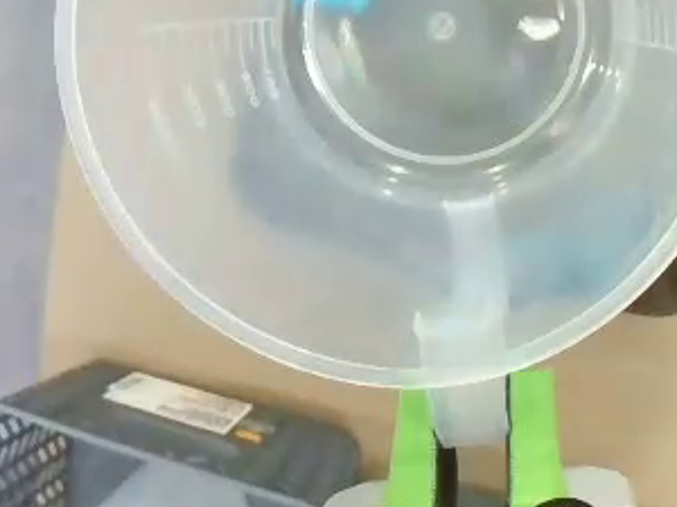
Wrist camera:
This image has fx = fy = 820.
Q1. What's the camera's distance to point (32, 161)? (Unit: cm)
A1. roughly 154.4 centimetres

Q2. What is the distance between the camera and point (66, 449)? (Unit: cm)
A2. roughly 55.6 centimetres

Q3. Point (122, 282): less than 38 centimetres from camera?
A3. no

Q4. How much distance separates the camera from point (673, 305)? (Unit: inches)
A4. roughly 17.3 inches

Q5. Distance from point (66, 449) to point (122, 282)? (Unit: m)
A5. roughly 0.132 metres

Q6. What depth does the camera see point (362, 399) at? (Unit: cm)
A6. roughly 51.7 centimetres

